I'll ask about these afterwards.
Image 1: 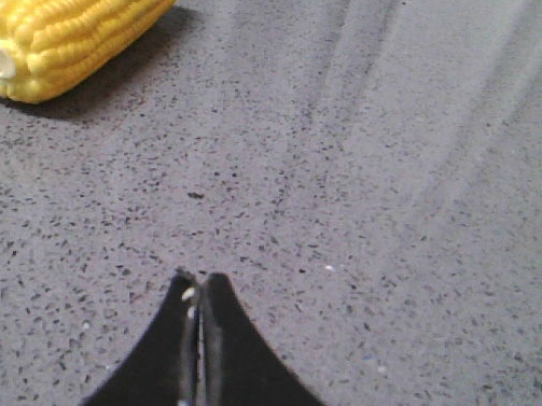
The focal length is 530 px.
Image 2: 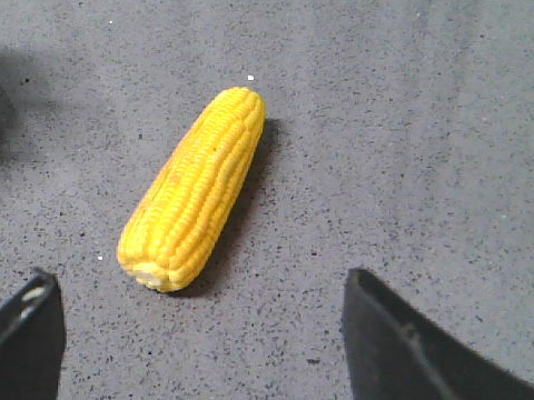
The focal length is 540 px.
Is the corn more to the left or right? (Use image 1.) left
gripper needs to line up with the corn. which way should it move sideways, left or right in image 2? left
